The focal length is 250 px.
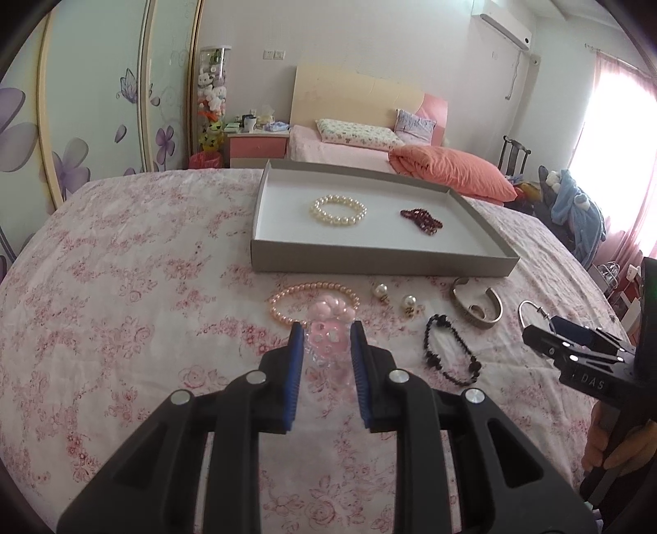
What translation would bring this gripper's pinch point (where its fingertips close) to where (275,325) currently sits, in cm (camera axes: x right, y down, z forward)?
(-3.8, 0.8, 5.2)

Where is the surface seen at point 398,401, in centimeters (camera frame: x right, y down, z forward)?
(2.2, 4.1, 6.7)

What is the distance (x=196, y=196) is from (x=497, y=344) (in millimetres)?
399

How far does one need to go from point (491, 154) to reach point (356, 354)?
11.029 ft

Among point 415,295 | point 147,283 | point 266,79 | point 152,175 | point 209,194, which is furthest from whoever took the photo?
point 266,79

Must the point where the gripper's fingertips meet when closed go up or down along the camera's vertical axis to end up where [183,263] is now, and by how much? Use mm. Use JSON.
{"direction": "up", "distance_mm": 39}

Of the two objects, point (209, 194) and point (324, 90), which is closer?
point (209, 194)

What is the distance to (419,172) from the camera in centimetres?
121.5

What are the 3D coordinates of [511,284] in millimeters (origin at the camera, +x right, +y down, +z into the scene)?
(250, 23, 275)

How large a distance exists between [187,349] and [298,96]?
6.968 ft

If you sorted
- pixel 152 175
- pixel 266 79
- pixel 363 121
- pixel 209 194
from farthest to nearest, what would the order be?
1. pixel 363 121
2. pixel 266 79
3. pixel 152 175
4. pixel 209 194

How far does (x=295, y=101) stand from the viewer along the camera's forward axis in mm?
1724

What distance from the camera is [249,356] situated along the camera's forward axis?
0.523 feet

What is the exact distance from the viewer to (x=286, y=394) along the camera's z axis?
0.07 m

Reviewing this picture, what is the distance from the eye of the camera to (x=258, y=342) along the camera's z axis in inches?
6.64

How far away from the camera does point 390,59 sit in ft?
5.25

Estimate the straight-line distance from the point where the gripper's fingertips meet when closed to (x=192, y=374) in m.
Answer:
0.10

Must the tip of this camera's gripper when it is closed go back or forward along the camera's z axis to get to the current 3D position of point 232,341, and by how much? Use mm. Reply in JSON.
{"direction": "forward", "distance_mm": 35}

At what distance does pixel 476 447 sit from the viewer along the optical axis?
0.04 metres

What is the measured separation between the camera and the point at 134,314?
0.517 feet

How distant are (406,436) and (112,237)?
329 millimetres

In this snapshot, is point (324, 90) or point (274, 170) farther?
point (324, 90)

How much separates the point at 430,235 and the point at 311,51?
2101 mm

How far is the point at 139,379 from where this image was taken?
0.12 meters

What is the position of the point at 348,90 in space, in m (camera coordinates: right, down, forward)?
(0.175, -1.481, 1.730)

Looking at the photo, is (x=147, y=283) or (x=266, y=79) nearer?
(x=147, y=283)

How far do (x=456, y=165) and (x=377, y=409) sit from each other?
138.1cm
